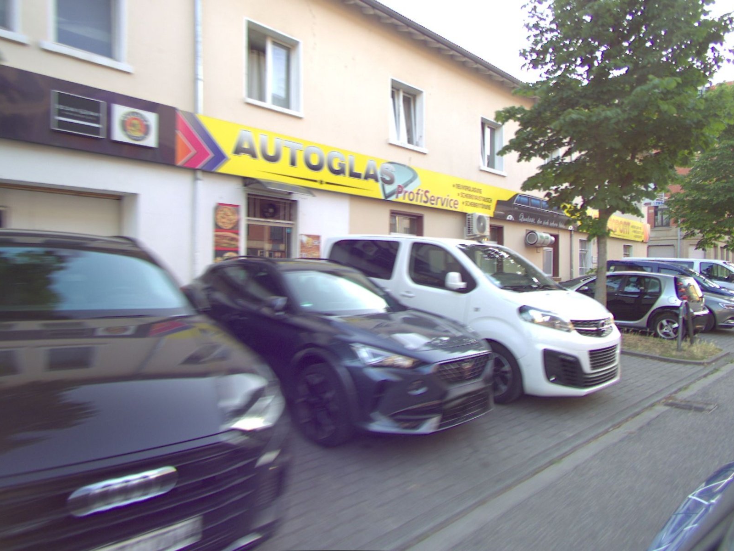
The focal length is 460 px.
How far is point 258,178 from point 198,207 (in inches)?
50.5

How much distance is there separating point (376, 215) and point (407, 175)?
1.51 metres

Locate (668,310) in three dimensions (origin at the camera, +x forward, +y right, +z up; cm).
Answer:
(1081, 681, -76)

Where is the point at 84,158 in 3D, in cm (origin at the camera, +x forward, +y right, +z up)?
(725, -469, 187)

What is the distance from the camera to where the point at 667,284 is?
1070 cm

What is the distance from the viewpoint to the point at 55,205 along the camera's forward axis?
25.0 feet

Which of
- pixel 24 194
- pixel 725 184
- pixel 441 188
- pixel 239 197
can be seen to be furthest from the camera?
pixel 725 184

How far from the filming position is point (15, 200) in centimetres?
722

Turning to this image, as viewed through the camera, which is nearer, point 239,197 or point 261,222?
point 239,197

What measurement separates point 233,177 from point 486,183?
9.03 m

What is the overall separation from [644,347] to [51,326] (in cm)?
943

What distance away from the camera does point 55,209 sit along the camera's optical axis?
7612 millimetres

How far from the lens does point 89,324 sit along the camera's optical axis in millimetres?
2386

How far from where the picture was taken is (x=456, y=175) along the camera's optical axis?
554 inches

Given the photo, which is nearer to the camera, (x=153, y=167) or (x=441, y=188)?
(x=153, y=167)

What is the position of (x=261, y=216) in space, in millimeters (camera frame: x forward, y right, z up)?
(9891, -2331, 1251)

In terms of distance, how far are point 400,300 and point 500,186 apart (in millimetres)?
11655

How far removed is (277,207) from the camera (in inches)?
396

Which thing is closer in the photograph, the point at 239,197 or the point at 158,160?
the point at 158,160

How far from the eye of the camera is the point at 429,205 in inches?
533

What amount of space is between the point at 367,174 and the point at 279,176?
2648 millimetres

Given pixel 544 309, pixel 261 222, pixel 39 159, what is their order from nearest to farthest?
pixel 544 309 → pixel 39 159 → pixel 261 222

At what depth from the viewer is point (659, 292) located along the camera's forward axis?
10.7 metres
